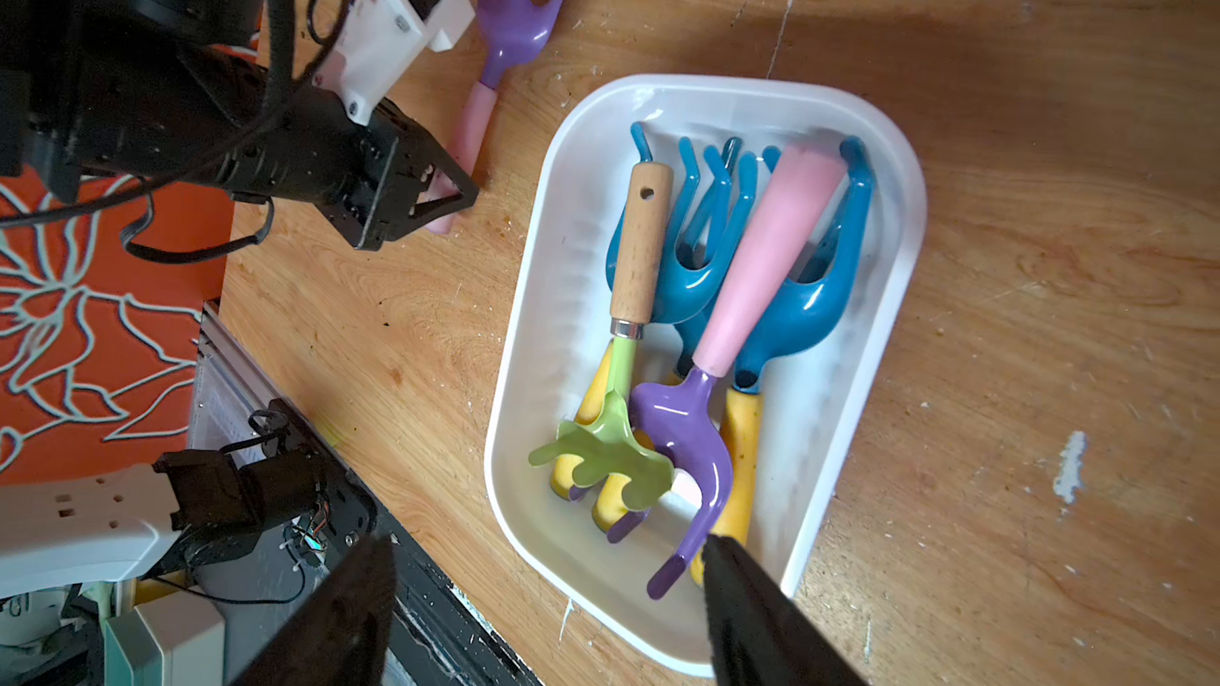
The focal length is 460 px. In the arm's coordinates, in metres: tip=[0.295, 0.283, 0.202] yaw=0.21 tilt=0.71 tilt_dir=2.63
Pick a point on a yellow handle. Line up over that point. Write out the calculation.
Yellow handle: pixel (743, 407)
Spot straight below the gripper: (730, 411)
Offset right in the image ≈ 0.007 m
Offset up in the image ≈ 0.003 m
Image right, in the arm's axes = (cos(yaw), sin(yaw)) = (cos(0.21), sin(0.21)) = (0.978, 0.208)
Image up, in the arm's axes = (-sin(yaw), cos(yaw)) = (-0.208, 0.978)
Move = offset right · image right + offset up · image up = 0.007 · (0.978, 0.208) + 0.003 · (-0.208, 0.978) = (0.006, 0.004) m
New position = tip + move = (0.295, 0.283) + (0.006, 0.004) = (0.301, 0.287) m
Distance to move = √(0.006² + 0.004²) = 0.007 m
Lined up before moving (within 0.02 m)? 0.007 < 0.02, so yes
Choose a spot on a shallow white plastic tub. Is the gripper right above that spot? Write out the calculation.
Shallow white plastic tub: pixel (708, 108)
Spot straight below the gripper: (730, 411)
Offset right in the image ≈ -0.005 m
Offset up in the image ≈ 0.133 m
Image right, in the arm's axes = (cos(yaw), sin(yaw)) = (cos(0.21), sin(0.21)) = (0.978, 0.208)
Image up, in the arm's axes = (-sin(yaw), cos(yaw)) = (-0.208, 0.978)
Move = offset right · image right + offset up · image up = -0.005 · (0.978, 0.208) + 0.133 · (-0.208, 0.978) = (-0.033, 0.129) m
New position = tip + move = (0.295, 0.283) + (-0.033, 0.129) = (0.262, 0.412) m
Distance to move = √((-0.033)² + 0.129²) = 0.133 m
Lined up (within 0.02 m)? 0.133 ≥ 0.02, so no
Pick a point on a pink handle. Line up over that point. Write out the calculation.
Pink handle: pixel (807, 176)
Spot straight below the gripper: (730, 411)
Offset right in the image ≈ 0.035 m
Offset up in the image ≈ 0.100 m
Image right, in the arm's axes = (cos(yaw), sin(yaw)) = (cos(0.21), sin(0.21)) = (0.978, 0.208)
Image up, in the arm's axes = (-sin(yaw), cos(yaw)) = (-0.208, 0.978)
Move = offset right · image right + offset up · image up = 0.035 · (0.978, 0.208) + 0.100 · (-0.208, 0.978) = (0.013, 0.105) m
New position = tip + move = (0.295, 0.283) + (0.013, 0.105) = (0.308, 0.388) m
Distance to move = √(0.013² + 0.105²) = 0.106 m
Lined up before moving (within 0.02 m)? 0.106 ≥ 0.02, so no
